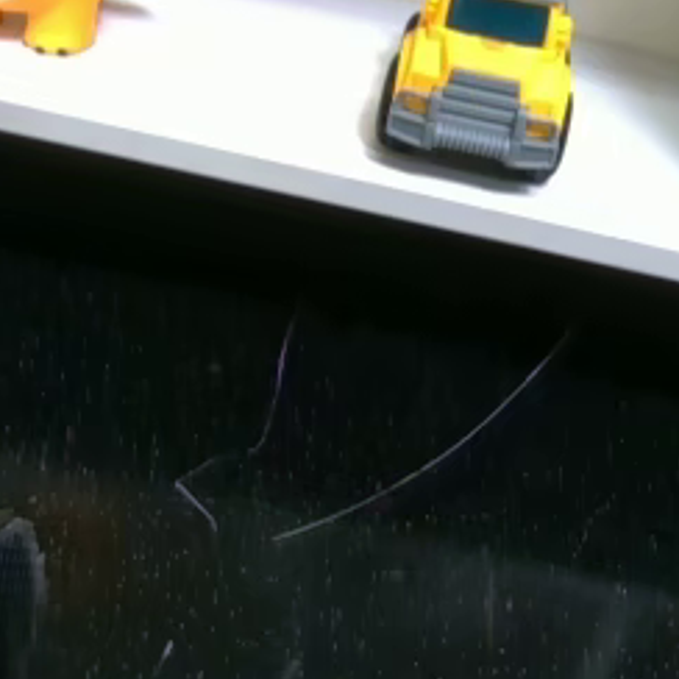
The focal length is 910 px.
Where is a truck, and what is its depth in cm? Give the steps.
Pixel: (477, 93)
Endpoints: (407, 22), (570, 61)
Span in pixels = sqrt((570 - 407)**2 + (61 - 22)**2) = 168 px
Actual span ~ 5.3 cm
Distance = focal length * actual span / span in pixels = 910 * 5.3 / 168 = 28.7 cm
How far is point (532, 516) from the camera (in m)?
0.31
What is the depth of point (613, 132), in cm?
35.5
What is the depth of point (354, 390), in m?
0.34
